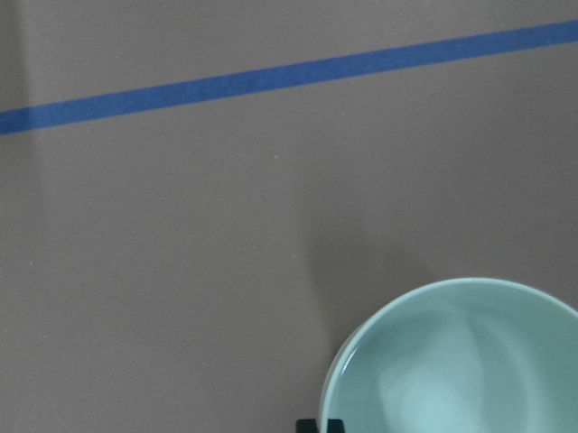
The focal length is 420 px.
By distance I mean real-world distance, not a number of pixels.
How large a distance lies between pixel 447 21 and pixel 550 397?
16.7 centimetres

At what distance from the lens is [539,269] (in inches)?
7.42

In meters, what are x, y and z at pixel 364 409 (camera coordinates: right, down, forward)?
(0.031, 0.079, 0.174)

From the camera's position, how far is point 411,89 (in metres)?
0.188

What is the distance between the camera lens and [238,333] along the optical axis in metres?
0.179

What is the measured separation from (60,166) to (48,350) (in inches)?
3.03

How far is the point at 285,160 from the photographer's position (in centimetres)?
18.3

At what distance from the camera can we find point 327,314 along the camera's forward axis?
7.15 inches

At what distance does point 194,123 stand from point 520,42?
15.3 cm

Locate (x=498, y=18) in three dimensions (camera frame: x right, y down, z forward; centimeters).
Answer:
(9.6, -9.2, 19.2)

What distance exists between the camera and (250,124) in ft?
0.601

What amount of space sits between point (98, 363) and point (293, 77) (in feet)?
0.484

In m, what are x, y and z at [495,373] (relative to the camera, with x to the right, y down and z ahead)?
(0.087, 0.066, 0.178)

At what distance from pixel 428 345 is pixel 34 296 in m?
0.166

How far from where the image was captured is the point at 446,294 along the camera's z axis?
0.564 feet

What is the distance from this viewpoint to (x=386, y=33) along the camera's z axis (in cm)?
18.9

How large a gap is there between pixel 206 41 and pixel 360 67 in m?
0.069

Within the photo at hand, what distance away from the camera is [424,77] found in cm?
18.9
